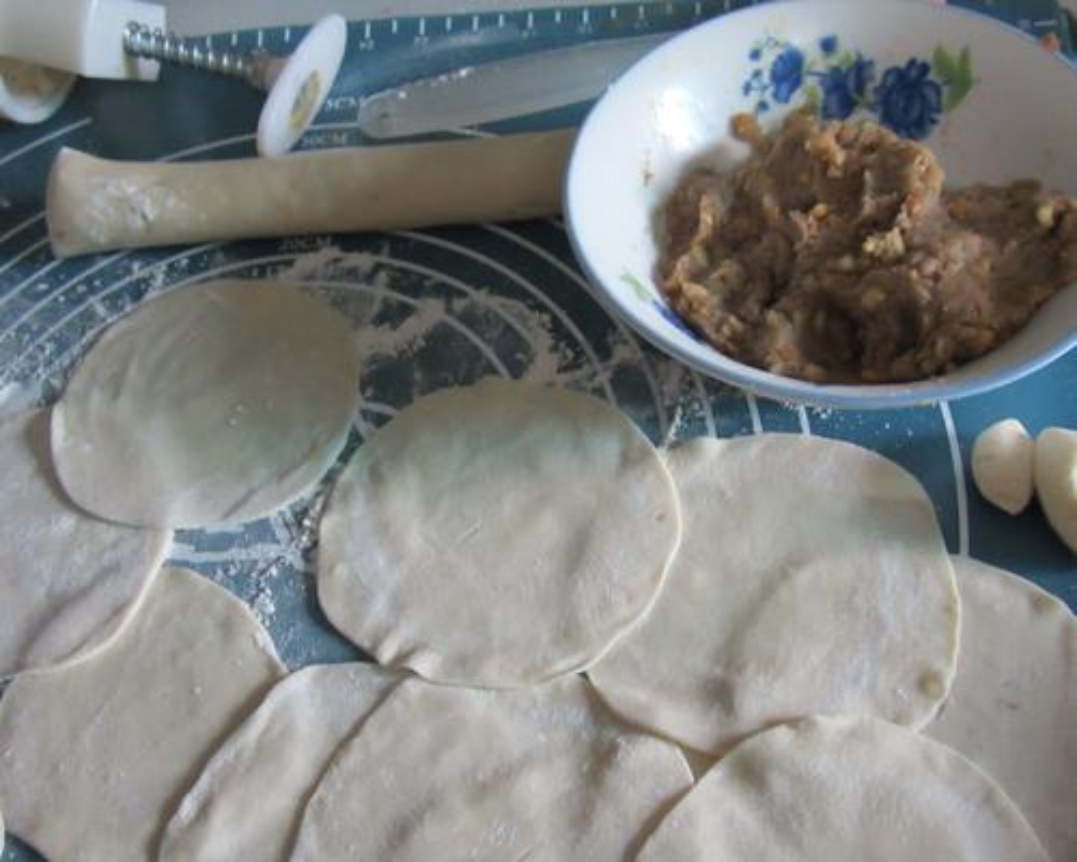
Question: What distance separates the surface at x=653, y=203 from the camera (inches)? Reply in plain English.
Answer: Along the camera's viewing axis, the surface at x=653, y=203 is 23.3 inches out.

Question: Measure the rolled dough disc at x=789, y=598 to the wooden rolling pin at x=304, y=190, straight line. (in inches) Reply in plain English.
Answer: The distance from the rolled dough disc at x=789, y=598 to the wooden rolling pin at x=304, y=190 is 8.8 inches.

Question: Can you tell how far the wooden rolling pin at x=304, y=190 is from the camera (inches)? Reply in plain English.
Answer: The distance from the camera to the wooden rolling pin at x=304, y=190 is 24.8 inches.

Question: Give the depth of the rolled dough disc at x=789, y=598 relative to the camera. (in inches) Reply in plain English.
Answer: The z-distance from the camera to the rolled dough disc at x=789, y=598 is 21.5 inches.

